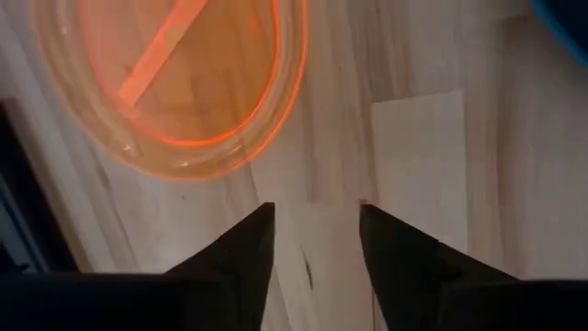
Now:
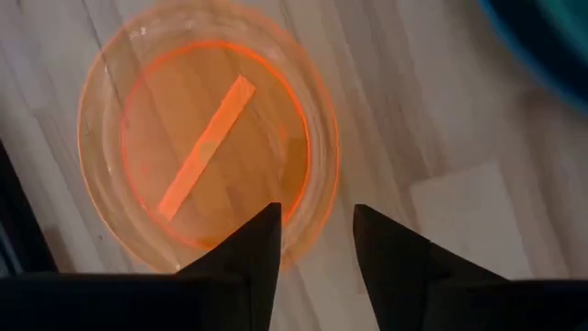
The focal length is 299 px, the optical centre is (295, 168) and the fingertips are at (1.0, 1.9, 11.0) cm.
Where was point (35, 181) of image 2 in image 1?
out of view
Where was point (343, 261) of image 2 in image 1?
[296, 166]
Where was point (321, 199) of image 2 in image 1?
[281, 97]
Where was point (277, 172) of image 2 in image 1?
[243, 70]
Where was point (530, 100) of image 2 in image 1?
[511, 28]
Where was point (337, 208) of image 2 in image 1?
[296, 111]
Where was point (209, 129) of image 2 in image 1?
[178, 7]
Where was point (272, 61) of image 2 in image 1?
out of view
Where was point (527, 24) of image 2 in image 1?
out of view
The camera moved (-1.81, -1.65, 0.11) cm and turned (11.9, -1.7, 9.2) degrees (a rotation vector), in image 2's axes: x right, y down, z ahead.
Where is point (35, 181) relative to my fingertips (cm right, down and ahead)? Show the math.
In image 1: out of view, so can't triangulate
Depth ≈ 21.4 cm
Right of the camera ≈ -19.0 cm
Down from the camera ≈ 0.9 cm
Offset = (right, down, depth) − fingertips = (-19.0, 0.9, 21.4) − (1.0, 1.9, 11.0) = (-20.0, -1.0, 10.4) cm
Between the fingers? no
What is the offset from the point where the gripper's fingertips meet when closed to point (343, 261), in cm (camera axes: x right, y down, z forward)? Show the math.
In image 1: (296, 166)
Lens distortion: small
Corrected for the turn = (296, 166) rotated by (-11.9, 1.7, -9.2) degrees = (310, 228)
Shift in x = 310 − 343 = -33 px
Pixels from centre = 310 − 295 = 15 px
Depth = (focal length × move right − pixels from centre × move ahead) ÷ shift = (299 × (-1.81) − 15 × 0.11) ÷ (-33) = (-541.19 − 1.65) ÷ (-33) = -542.84 ÷ (-33) = 16.4 cm
Right of the camera = (x − centre x) × depth ÷ focal length = (343 − 295) × 16.4 ÷ 299 = 2.6 cm
Down from the camera = (y − centre y) × depth ÷ focal length = (261 − 168) × 16.4 ÷ 299 = 5.1 cm
Offset = (right, down, depth) − fingertips = (2.6, 5.1, 16.4) − (1.0, 1.9, 11.0) = (1.6, 3.2, 5.4) cm
Between the fingers? no
